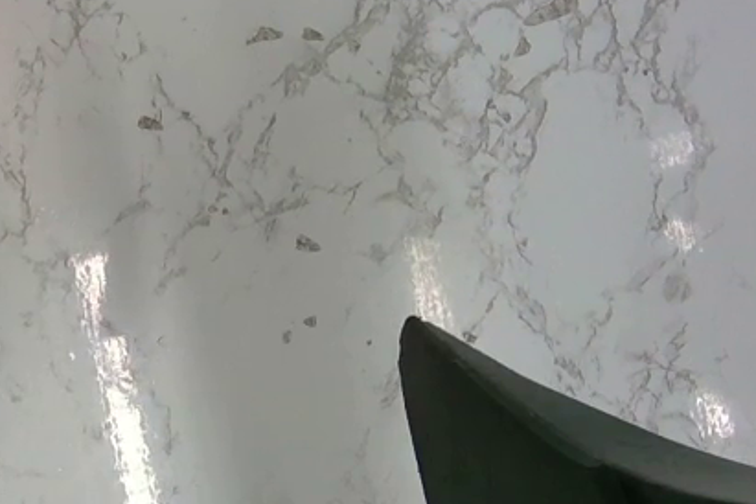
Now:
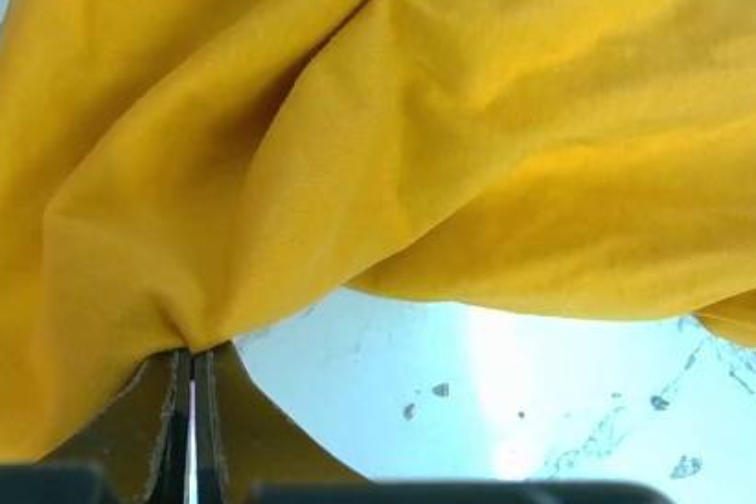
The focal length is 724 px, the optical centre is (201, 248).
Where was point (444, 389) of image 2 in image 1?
[312, 320]
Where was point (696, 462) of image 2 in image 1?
hidden
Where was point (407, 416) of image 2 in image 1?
[285, 340]
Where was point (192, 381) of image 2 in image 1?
on the gripper
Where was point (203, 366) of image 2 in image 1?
on the gripper
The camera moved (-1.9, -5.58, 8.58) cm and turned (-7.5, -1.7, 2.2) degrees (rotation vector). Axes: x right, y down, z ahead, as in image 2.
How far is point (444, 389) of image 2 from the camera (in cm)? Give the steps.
In image 1: (312, 320)
Lens distortion: small
Corrected for the turn = (312, 320) rotated by (7.5, 1.7, -2.2) degrees = (334, 220)
Shift in y = 220 − 389 = -169 px
Pixels from centre = 220 − 248 = -28 px
Depth = (focal length × move down − pixels from centre × move ahead) ÷ shift = (724 × (-5.58) − (-28) × 8.58) ÷ (-169) = (-4039.92 − (-240.24)) ÷ (-169) = -3799.68 ÷ (-169) = 22.5 cm
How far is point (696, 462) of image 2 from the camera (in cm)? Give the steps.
In image 1: hidden, so can't triangulate
Depth ≈ 23.3 cm
